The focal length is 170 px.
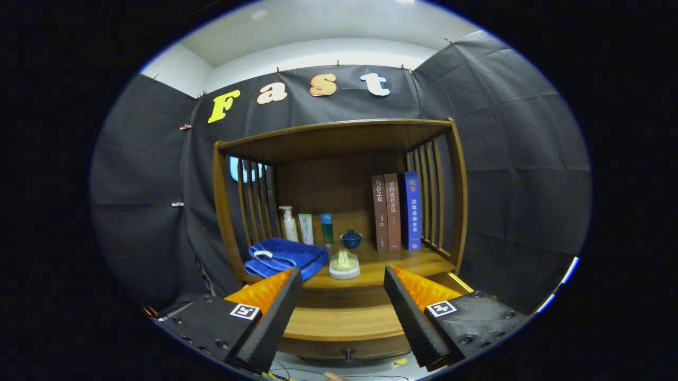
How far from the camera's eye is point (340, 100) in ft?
3.707

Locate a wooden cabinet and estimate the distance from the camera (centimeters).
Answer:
[339, 211], 67.7 centimeters

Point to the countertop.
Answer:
(402, 265)

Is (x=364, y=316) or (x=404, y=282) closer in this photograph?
(x=404, y=282)

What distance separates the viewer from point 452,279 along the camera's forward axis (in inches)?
11.80

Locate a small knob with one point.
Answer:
[347,351]

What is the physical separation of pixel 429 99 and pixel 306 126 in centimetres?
133.3

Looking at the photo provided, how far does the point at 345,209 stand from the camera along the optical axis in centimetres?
67.5

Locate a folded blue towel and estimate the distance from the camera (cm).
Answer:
[286,257], 38.3 cm

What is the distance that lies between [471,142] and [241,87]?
1873 mm

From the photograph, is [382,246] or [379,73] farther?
[379,73]

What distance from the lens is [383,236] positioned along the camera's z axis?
0.506 meters

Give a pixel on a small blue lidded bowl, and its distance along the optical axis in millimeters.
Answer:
[351,239], 547 millimeters

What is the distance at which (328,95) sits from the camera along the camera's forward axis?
1127 mm

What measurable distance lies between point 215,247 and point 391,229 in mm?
1271

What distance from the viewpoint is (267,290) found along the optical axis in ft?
0.306

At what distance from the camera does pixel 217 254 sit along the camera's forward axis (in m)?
1.005

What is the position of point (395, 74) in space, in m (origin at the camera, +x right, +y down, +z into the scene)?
(0.501, -1.350, 1.188)

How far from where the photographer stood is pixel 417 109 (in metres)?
1.166

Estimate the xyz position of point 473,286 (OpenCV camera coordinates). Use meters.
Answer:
(0.796, 0.621, 0.689)

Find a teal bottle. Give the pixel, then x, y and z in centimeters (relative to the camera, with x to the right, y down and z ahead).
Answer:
(327, 228), at (-5.3, 12.3, 58.5)

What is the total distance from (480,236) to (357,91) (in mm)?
1449
